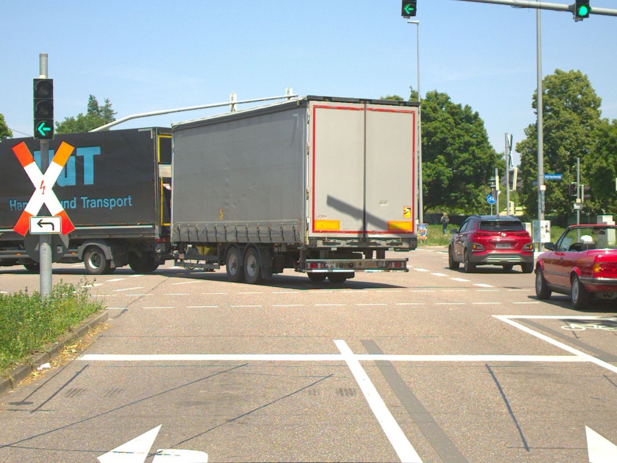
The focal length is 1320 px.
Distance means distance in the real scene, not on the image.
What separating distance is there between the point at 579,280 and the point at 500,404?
1134 centimetres

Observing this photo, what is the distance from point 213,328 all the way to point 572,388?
21.1 feet

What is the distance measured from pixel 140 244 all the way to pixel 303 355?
21.4m

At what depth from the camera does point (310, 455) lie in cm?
829

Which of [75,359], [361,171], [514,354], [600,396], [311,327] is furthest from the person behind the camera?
[361,171]

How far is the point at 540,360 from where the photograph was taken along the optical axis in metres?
13.8

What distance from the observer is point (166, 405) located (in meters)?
10.3

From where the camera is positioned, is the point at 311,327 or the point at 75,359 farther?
the point at 311,327

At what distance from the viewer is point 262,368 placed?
1273cm

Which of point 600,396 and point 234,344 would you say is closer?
point 600,396

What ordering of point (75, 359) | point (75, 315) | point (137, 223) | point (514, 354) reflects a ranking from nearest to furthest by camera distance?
1. point (75, 359)
2. point (514, 354)
3. point (75, 315)
4. point (137, 223)

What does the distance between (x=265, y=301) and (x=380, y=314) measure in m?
3.16

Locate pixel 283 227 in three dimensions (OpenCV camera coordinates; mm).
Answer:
(-518, -85, 26961)

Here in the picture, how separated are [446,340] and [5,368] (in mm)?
6112

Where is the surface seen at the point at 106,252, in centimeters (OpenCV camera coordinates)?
(-534, 57, 3497)

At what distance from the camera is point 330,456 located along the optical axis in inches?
329

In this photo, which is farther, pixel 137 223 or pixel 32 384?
pixel 137 223

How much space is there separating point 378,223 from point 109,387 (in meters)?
14.9

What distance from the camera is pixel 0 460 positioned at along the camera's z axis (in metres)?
8.14

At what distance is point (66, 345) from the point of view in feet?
45.1

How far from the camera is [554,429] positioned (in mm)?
9374

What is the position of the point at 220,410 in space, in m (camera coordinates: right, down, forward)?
(-0.67, 1.37, 10.16)

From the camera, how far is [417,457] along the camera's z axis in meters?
8.29
